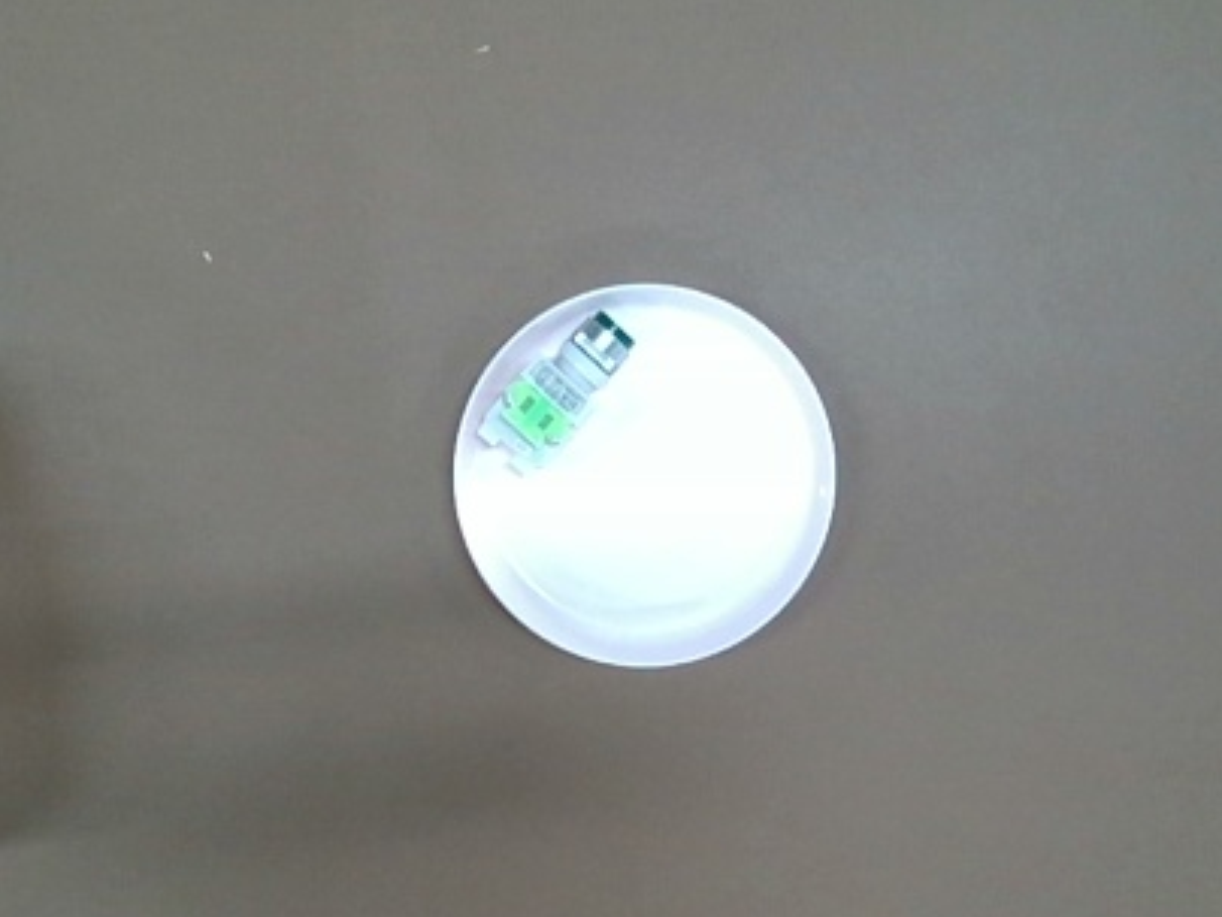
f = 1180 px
width of the pink plate seen at <685, 519> in scene:
19 cm
lens-to-pink plate seen at <685, 519> distance:
58 cm
